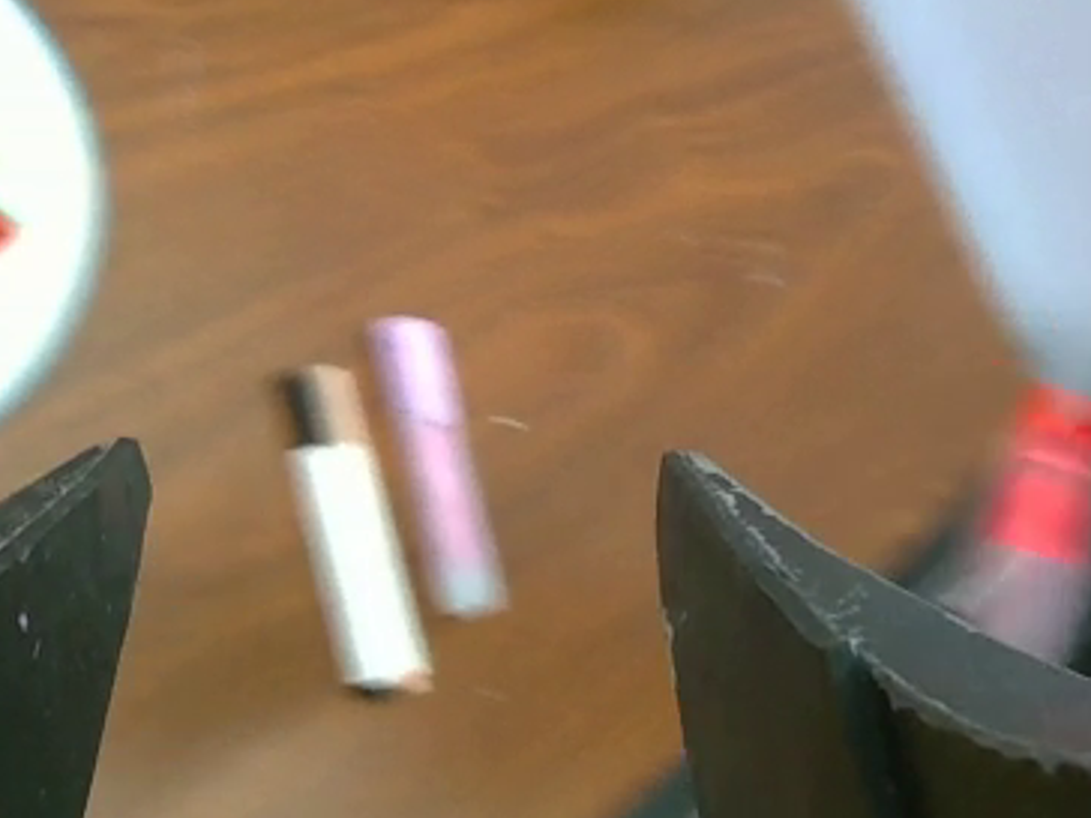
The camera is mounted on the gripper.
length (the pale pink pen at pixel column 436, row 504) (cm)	12
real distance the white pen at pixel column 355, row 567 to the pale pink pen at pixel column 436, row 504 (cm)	4
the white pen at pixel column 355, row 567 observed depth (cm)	43
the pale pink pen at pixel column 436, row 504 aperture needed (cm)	3
